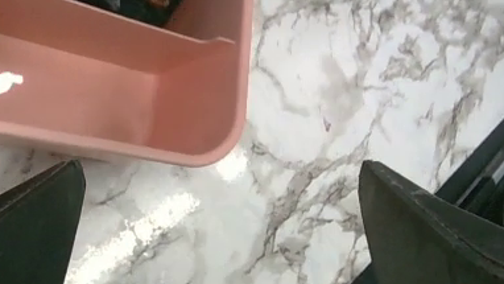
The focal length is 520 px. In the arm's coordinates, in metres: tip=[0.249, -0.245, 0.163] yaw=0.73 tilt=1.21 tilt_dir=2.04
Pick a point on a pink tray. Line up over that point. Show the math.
Pink tray: pixel (65, 75)
Going straight down, the gripper lands at: (63, 205)
Gap right in the image: about -0.006 m
Gap up in the image: about 0.068 m
Image right, in the arm's axes = (cos(yaw), sin(yaw)) = (cos(0.73), sin(0.73)) = (0.745, 0.667)
Image up, in the arm's axes = (-sin(yaw), cos(yaw)) = (-0.667, 0.745)
Move = gap right * image right + gap up * image up = -0.006 * (0.745, 0.667) + 0.068 * (-0.667, 0.745) = (-0.050, 0.047) m
Target = tip + move = (0.249, -0.245) + (-0.050, 0.047) = (0.199, -0.198) m
Length of the move = sqrt((-0.050)^2 + 0.047^2) = 0.069 m
Lined up to begin with (within 0.02 m)? 0.069 >= 0.02, so no
